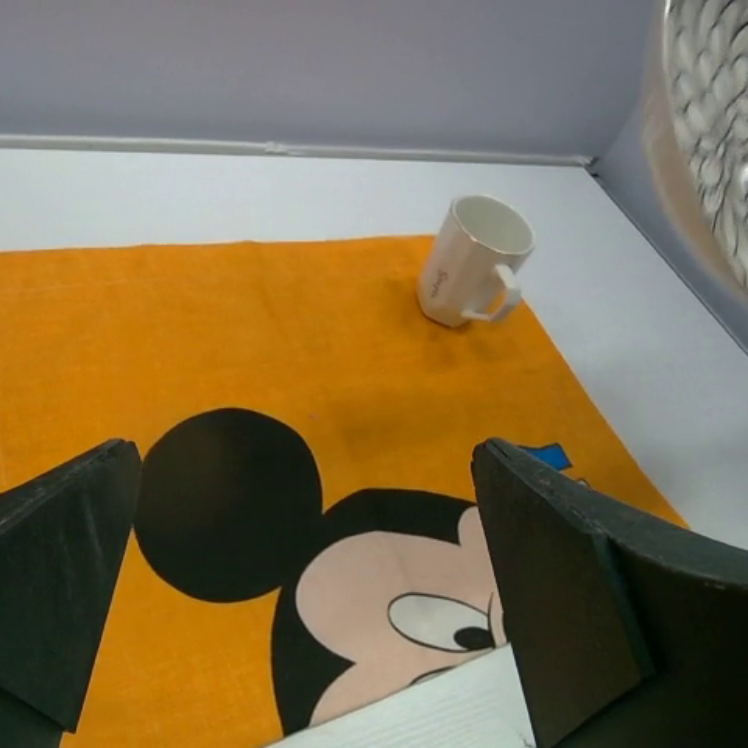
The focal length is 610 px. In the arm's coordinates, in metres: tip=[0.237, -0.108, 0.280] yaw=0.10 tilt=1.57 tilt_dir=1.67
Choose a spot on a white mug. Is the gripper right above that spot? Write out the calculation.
White mug: at (469, 287)
Going straight down, the gripper lands at: (195, 695)
Error right in the picture ≈ 0.196 m
Error up in the picture ≈ 0.335 m
Picture right, in the arm's axes = (cos(yaw), sin(yaw)) = (cos(0.10), sin(0.10)) = (0.995, 0.100)
Picture up, in the arm's axes = (-sin(yaw), cos(yaw)) = (-0.100, 0.995)
Move = error right × picture right + error up × picture up = 0.196 × (0.995, 0.100) + 0.335 × (-0.100, 0.995) = (0.162, 0.353) m
New position = tip + move = (0.237, -0.108) + (0.162, 0.353) = (0.399, 0.245) m
Length of the move = √(0.162² + 0.353²) = 0.388 m
Lined up (within 0.02 m)? 0.388 ≥ 0.02, so no
